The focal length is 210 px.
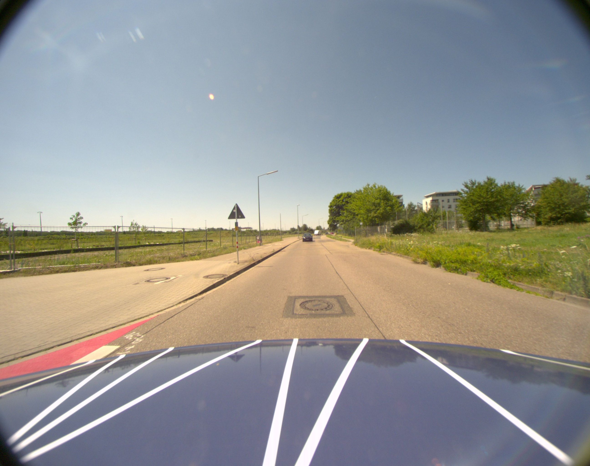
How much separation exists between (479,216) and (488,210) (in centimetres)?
178

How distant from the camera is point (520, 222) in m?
50.6

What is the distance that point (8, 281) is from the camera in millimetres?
8052

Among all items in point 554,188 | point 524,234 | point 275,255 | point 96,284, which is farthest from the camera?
point 554,188

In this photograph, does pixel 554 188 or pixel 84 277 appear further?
pixel 554 188

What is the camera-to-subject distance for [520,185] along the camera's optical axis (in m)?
42.2

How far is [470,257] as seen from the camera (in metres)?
7.41

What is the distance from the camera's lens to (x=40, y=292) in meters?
6.26

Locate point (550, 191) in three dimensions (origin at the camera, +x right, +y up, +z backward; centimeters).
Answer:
(4732, 812, -3846)

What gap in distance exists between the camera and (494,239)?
18.8 metres

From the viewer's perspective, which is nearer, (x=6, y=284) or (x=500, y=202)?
(x=6, y=284)

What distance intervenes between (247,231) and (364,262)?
22.8 m

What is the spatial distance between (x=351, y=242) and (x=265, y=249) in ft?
40.3

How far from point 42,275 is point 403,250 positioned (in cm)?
1706

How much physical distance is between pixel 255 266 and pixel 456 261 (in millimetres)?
8165

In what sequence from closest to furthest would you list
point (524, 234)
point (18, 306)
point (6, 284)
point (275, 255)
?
point (18, 306), point (6, 284), point (275, 255), point (524, 234)

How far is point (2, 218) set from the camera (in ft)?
90.8

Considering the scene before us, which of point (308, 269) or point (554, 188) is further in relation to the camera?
point (554, 188)

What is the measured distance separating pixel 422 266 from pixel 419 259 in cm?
37

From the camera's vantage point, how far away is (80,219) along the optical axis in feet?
104

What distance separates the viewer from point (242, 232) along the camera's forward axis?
1071 inches

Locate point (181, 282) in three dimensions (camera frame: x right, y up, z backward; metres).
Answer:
(-3.82, -1.56, -6.91)

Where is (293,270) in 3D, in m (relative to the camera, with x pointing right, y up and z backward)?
(-0.09, -1.55, -9.13)
